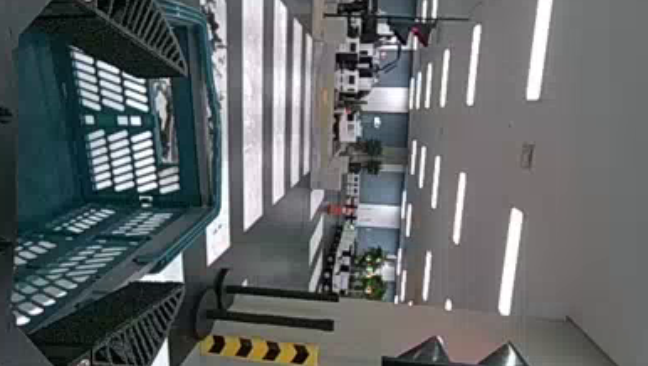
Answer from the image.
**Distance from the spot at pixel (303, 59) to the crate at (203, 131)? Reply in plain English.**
The direct distance between the crate at (203, 131) and the spot at pixel (303, 59) works out to 17.2 ft.

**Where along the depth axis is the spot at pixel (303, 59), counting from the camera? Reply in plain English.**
The camera is separated from the spot at pixel (303, 59) by 17.4 ft.

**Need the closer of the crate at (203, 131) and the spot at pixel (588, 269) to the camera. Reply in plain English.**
Out of the crate at (203, 131) and the spot at pixel (588, 269), closest to the camera is the crate at (203, 131).

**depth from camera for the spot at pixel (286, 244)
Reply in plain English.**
The camera is separated from the spot at pixel (286, 244) by 16.0 ft.

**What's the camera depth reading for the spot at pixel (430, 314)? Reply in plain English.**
The spot at pixel (430, 314) sits 9.5 ft from the camera.

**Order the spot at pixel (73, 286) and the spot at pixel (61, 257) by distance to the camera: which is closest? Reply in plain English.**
The nearer to the camera, of the spot at pixel (73, 286) and the spot at pixel (61, 257), is the spot at pixel (73, 286).

